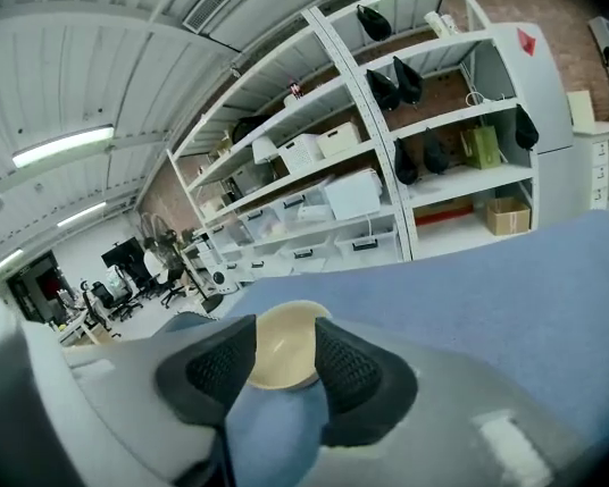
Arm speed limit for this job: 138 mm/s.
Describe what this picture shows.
A gripper is positioned at a cream-coloured bowl on a blue surface, with white storage shelves behind it and a desk area with office chairs off to the left.

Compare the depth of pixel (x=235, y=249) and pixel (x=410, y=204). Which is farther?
pixel (x=235, y=249)

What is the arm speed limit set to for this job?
138 mm/s

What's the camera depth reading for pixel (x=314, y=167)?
about 1.093 m

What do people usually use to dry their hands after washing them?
A towel

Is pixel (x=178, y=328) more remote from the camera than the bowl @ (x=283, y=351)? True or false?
true

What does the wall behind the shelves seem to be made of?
Brick

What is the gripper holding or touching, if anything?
It seems to be gripping a cream-coloured bowl

